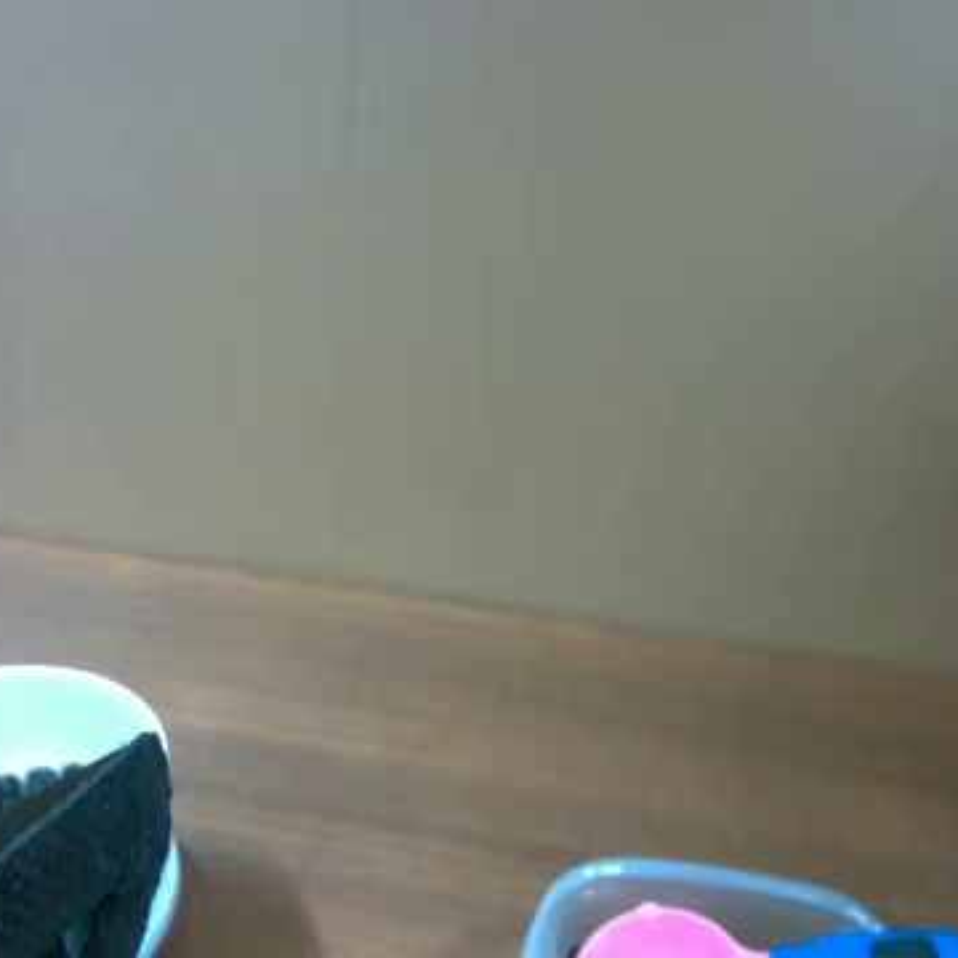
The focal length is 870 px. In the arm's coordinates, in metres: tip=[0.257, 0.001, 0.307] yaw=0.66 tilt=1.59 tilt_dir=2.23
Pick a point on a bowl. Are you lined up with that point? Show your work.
Bowl: at (3, 719)
Going straight down, the gripper lands: below the picture
Gap right in the picture ≈ -0.262 m
Gap up in the picture ≈ 0.263 m
Picture right, in the arm's axes = (cos(yaw), sin(yaw)) = (cos(0.66), sin(0.66)) = (0.790, 0.613)
Picture up, in the arm's axes = (-sin(yaw), cos(yaw)) = (-0.613, 0.790)
Move = gap right · picture right + gap up · picture up = -0.262 · (0.790, 0.613) + 0.263 · (-0.613, 0.790) = (-0.368, 0.047) m
New position = tip + move = (0.257, 0.001) + (-0.368, 0.047) = (-0.111, 0.048) m
Distance to move = √((-0.368)² + 0.047²) = 0.371 m
Lined up (within 0.02 m)? 0.371 ≥ 0.02, so no
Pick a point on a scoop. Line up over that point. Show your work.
Scoop: at (661, 919)
Going straight down, the gripper lands: below the picture
Gap right in the picture ≈ 0.061 m
Gap up in the picture ≈ 0.194 m
Picture right, in the arm's axes = (cos(yaw), sin(yaw)) = (cos(0.66), sin(0.66)) = (0.790, 0.613)
Picture up, in the arm's axes = (-sin(yaw), cos(yaw)) = (-0.613, 0.790)
Move = gap right · picture right + gap up · picture up = 0.061 · (0.790, 0.613) + 0.194 · (-0.613, 0.790) = (-0.071, 0.191) m
New position = tip + move = (0.257, 0.001) + (-0.071, 0.191) = (0.186, 0.192) m
Distance to move = √((-0.071)² + 0.191²) = 0.204 m
Lined up already (within 0.02 m)? 0.204 ≥ 0.02, so no
